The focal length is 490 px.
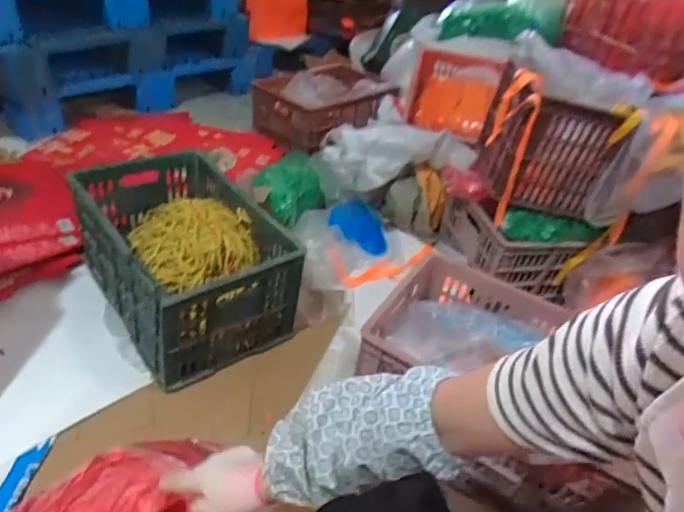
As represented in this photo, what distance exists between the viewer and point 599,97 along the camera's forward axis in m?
1.120

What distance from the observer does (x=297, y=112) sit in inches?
65.85

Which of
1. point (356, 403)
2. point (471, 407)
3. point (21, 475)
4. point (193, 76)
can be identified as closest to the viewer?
point (471, 407)

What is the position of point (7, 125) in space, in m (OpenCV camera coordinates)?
(-1.198, -0.468, 1.764)

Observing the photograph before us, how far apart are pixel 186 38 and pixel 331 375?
4.985 feet

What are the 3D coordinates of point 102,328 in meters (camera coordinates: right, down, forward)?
(-0.509, 0.154, 1.045)

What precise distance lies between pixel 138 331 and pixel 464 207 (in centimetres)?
85.3

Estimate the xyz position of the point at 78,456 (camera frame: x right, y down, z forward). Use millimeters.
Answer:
(-433, 330, 810)

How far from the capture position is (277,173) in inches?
53.60

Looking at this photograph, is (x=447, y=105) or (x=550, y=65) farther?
(x=447, y=105)

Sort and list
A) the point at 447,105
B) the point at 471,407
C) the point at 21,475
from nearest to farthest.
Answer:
the point at 471,407
the point at 21,475
the point at 447,105

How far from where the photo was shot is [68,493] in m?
0.647

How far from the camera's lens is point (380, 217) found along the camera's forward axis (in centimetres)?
141.8

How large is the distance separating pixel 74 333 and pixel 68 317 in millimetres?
72

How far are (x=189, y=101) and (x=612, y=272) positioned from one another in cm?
195.4

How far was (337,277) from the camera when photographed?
1.303 m

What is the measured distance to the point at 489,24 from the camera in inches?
82.45

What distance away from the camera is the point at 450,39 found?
1.897 metres

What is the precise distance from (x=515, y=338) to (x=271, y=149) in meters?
1.080

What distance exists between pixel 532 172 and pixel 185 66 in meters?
1.651

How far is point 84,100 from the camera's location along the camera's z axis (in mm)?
1918

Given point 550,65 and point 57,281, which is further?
point 550,65
